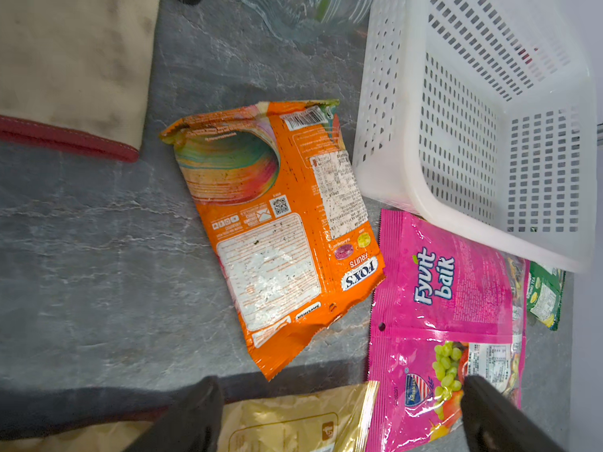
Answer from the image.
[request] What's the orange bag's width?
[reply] 11.8 centimeters.
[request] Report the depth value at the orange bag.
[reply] 17.6 centimeters.
